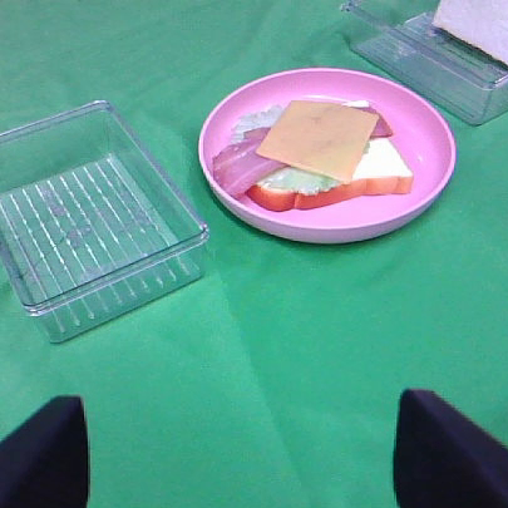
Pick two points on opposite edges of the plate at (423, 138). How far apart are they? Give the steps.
True size: about 20.7 cm
Edges: (200, 155), (454, 155)
Size in pixels = 454 - 200 = 254 px
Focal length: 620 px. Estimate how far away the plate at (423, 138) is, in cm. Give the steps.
Depth = focal length * true size / size in pixels = 620 * 20.7 / 254 = 50.5 cm
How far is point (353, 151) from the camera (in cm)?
50.7
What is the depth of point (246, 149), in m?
0.52
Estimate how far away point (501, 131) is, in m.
0.57
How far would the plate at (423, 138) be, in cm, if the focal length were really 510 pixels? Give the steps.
Depth = focal length * true size / size in pixels = 510 * 20.7 / 254 = 41.6 cm
